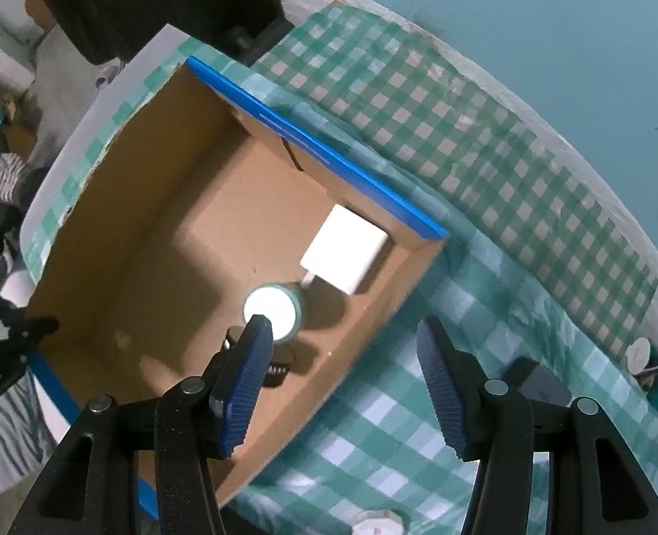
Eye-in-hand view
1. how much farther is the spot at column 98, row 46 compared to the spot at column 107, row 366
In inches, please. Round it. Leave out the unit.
13
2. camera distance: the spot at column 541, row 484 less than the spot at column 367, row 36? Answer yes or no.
yes
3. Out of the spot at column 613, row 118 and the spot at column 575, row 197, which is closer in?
spot at column 613, row 118
